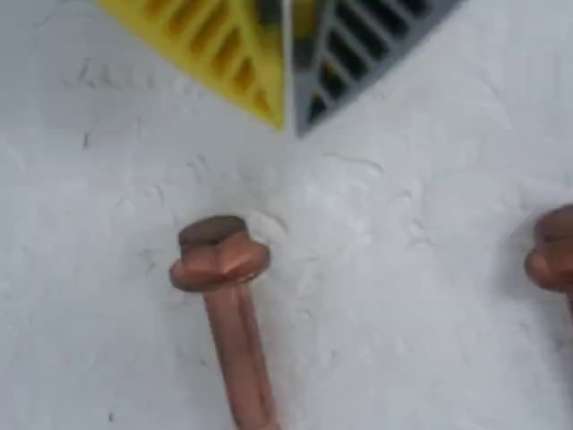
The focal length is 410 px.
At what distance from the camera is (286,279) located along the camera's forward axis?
13.4cm

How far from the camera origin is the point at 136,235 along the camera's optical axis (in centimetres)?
13.4

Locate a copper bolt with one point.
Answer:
[228,305]

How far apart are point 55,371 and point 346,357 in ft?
0.320

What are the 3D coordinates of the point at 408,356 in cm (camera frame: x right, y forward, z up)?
(4.4, 13.5, -4.9)

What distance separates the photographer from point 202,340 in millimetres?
139

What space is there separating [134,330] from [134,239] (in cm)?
3.1

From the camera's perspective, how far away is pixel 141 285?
0.137 meters

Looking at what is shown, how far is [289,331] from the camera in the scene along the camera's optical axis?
5.33 inches

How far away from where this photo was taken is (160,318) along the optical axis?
5.43 inches

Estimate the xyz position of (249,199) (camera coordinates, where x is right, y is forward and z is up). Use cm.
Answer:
(-0.9, 13.2, 0.3)

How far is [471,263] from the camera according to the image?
5.21 inches

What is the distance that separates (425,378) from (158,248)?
0.323 feet

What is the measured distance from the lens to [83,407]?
0.448 feet
